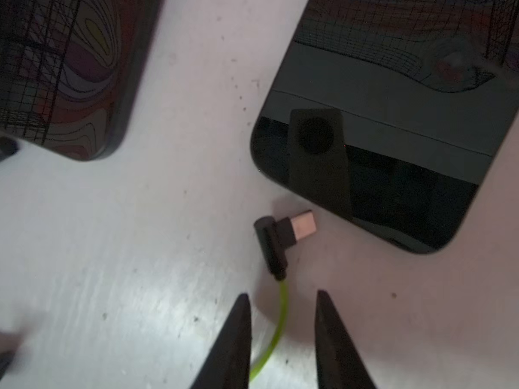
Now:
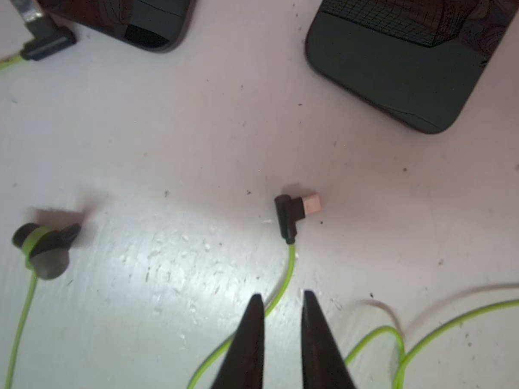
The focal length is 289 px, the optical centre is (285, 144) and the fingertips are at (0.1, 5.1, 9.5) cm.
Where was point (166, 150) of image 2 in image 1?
[103, 265]
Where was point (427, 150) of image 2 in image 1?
[423, 269]
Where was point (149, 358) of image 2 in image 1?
out of view
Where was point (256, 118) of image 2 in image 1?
[201, 229]
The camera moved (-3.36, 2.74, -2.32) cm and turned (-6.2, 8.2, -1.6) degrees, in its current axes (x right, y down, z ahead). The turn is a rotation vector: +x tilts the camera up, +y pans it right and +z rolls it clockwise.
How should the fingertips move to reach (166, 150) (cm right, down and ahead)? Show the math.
Match in image 1: (103, 265)
Lens distortion: small
Corrected for the turn = (103, 265) rotated by (6.2, -8.2, 1.6) degrees = (45, 235)
Shift in x = 45 - 166 = -121 px
Pixels from centre = 45 - 285 = -240 px
Depth = (focal length × move right - pixels from centre × move ahead) / shift = (289 × (-3.36) - (-240) × (-2.32)) / (-121) = (-971.04 - 556.8) / (-121) = -1527.84 / (-121) = 12.6 cm
Right of the camera = (x - centre x) × depth / focal length = (166 - 285) × 12.6 / 289 = -5.2 cm
Down from the camera = (y - centre y) × depth / focal length = (150 - 144) × 12.6 / 289 = 0.3 cm
From the fingertips = (right, down, depth) - fingertips = (-5.2, 0.3, 12.6) - (0.1, 5.1, 9.5) = (-5.3, -4.8, 3.1) cm
Would closing now pinch that exact spot? no
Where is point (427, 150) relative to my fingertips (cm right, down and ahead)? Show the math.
Match in image 1: (423, 269)
Lens distortion: small
Corrected for the turn = (423, 269) rotated by (6.2, -8.2, 1.6) degrees = (368, 231)
Shift in y = 231 - 150 = 81 px
Pixels from centre = 231 - 144 = 87 px
Depth = (focal length × move down - pixels from centre × move ahead) / shift = (289 × 2.74 - 87 × (-2.32)) / 81 = (791.86 - (-201.84)) / 81 = 993.7 / 81 = 12.3 cm
Right of the camera = (x - centre x) × depth / focal length = (427 - 285) × 12.3 / 289 = 6.0 cm
Down from the camera = (y - centre y) × depth / focal length = (150 - 144) × 12.3 / 289 = 0.3 cm
From the fingertips = (right, down, depth) - fingertips = (6.0, 0.3, 12.3) - (0.1, 5.1, 9.5) = (5.9, -4.8, 2.8) cm
Would closing now pinch that exact spot? no
